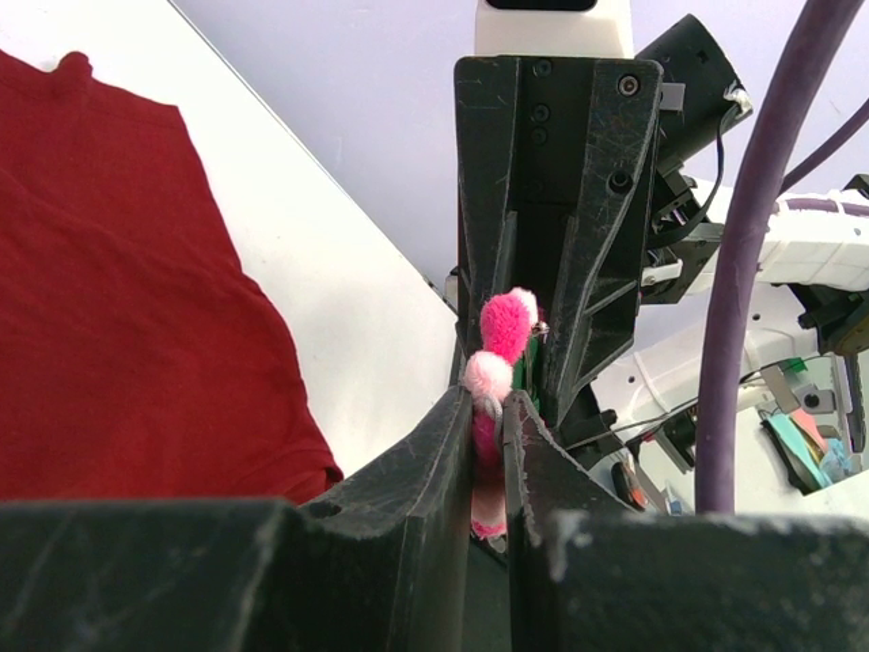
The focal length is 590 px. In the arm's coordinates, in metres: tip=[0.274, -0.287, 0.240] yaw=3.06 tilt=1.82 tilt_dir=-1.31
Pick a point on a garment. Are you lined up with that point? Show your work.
Garment: at (122, 387)
Going straight down, the gripper lands: below the image
Error right in the image: about -0.058 m
Error up in the image: about 0.143 m
Image right, in the arm's axes = (cos(yaw), sin(yaw)) = (cos(3.06), sin(3.06)) = (-0.997, 0.082)
Image up, in the arm's axes = (-sin(yaw), cos(yaw)) = (-0.082, -0.997)
Move = error right * image right + error up * image up = -0.058 * (-0.997, 0.082) + 0.143 * (-0.082, -0.997) = (0.046, -0.147) m
Target = tip + move = (0.274, -0.287) + (0.046, -0.147) = (0.320, -0.434) m
Distance to move = sqrt(0.046^2 + (-0.147)^2) = 0.154 m
Lined up (within 0.02 m)? 0.154 >= 0.02, so no
